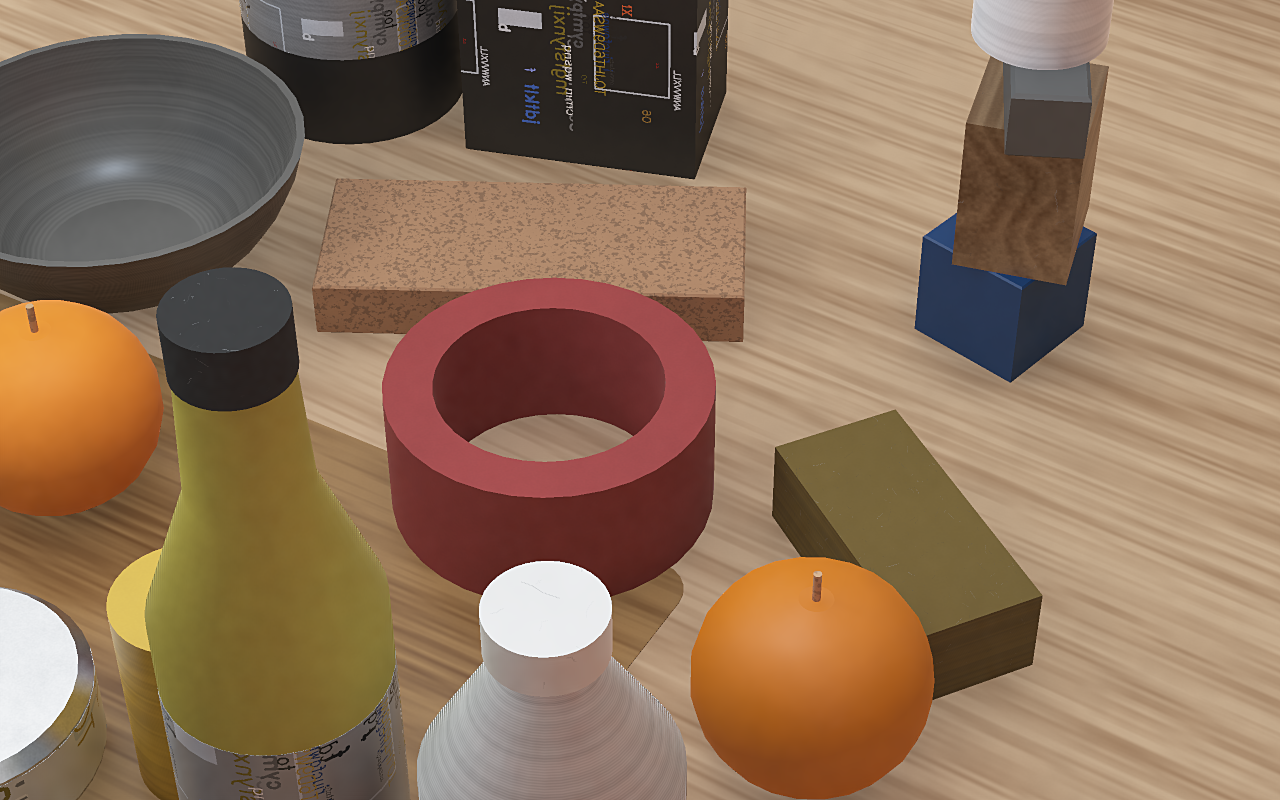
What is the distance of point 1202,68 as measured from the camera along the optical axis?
3.393ft

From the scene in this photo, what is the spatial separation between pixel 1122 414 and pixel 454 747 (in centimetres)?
36.9

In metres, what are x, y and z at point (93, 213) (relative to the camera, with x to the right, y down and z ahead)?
(-0.209, -0.071, 0.956)

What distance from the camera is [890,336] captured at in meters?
0.906

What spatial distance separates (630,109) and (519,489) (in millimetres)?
234

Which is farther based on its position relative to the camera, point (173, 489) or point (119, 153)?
point (119, 153)

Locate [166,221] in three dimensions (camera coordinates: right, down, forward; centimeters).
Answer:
(-18.0, -6.8, 95.2)

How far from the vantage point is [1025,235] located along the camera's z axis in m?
0.850

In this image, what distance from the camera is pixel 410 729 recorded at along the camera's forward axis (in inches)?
30.19

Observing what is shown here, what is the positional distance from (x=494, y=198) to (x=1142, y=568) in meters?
0.279

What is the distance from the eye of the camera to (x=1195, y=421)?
87.1 cm

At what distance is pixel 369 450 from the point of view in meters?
0.861

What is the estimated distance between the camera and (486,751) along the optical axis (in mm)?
574

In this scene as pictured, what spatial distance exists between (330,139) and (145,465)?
0.194m

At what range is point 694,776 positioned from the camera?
0.753m

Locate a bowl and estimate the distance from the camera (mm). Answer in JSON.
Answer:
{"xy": [137, 166], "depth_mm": 970}

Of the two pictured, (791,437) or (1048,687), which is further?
(791,437)

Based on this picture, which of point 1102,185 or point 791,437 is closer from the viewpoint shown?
point 791,437
